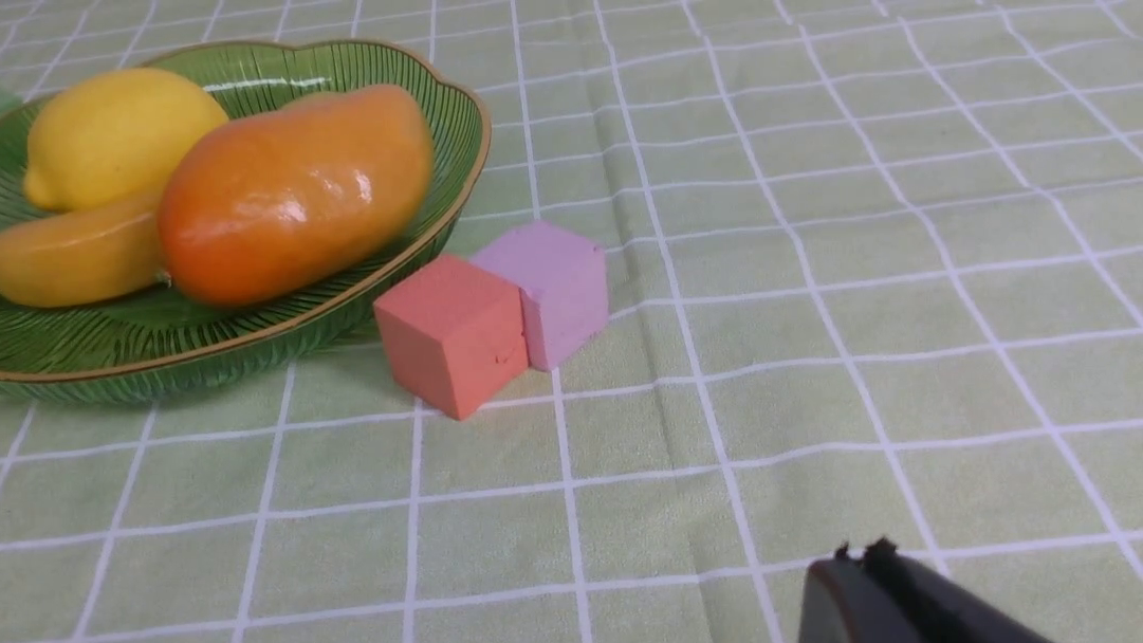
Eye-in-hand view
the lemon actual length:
78 mm
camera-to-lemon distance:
371 mm
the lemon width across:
50 mm
